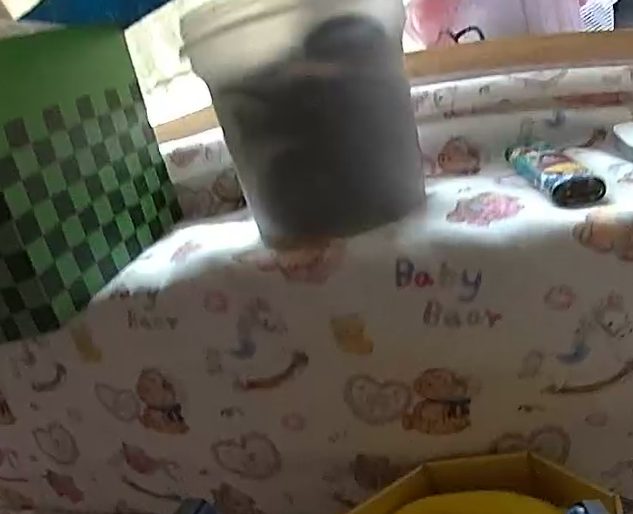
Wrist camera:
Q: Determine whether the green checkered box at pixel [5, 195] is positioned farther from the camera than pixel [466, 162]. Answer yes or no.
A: no
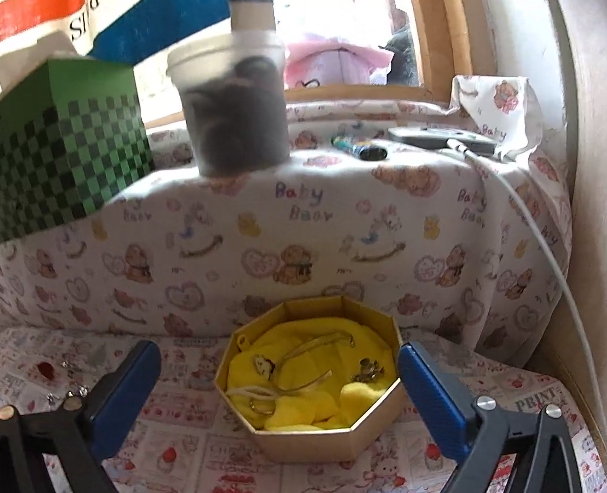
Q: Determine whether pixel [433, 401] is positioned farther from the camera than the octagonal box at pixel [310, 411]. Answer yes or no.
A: no
